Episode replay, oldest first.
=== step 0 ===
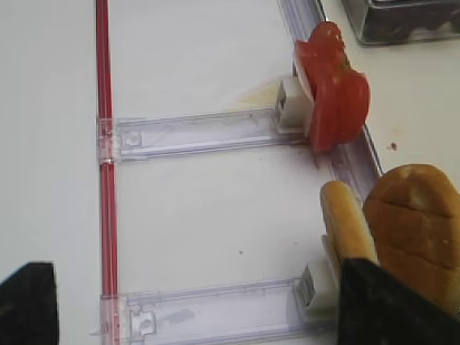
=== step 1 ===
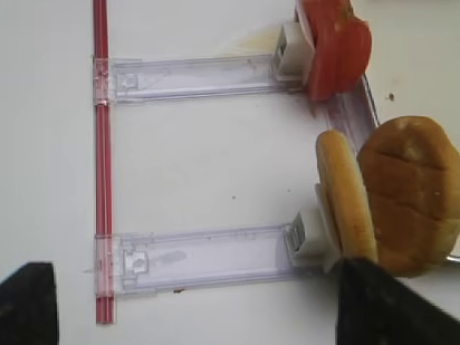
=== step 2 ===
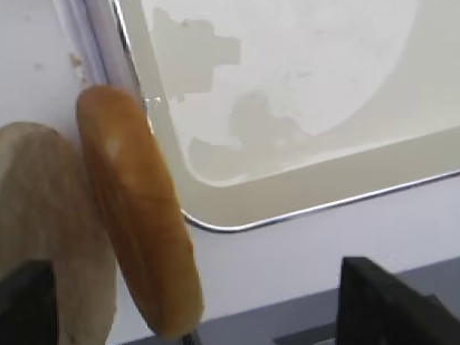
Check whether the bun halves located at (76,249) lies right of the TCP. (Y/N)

N

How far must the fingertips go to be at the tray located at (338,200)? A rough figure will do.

123 millimeters

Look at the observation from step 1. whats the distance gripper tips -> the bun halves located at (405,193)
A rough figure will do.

204 millimeters

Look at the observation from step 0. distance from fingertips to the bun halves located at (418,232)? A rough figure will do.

200 millimeters

